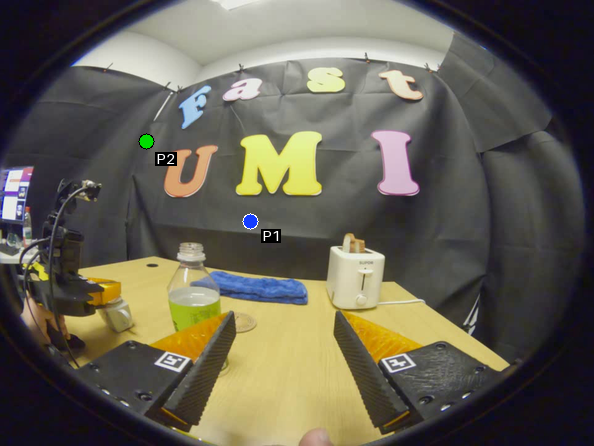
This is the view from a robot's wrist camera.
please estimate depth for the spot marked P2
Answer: 99.7 cm from the camera.
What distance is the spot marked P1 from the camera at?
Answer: 76.8 cm, roughly.
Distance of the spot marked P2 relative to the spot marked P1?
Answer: Close to 113.4 cm.
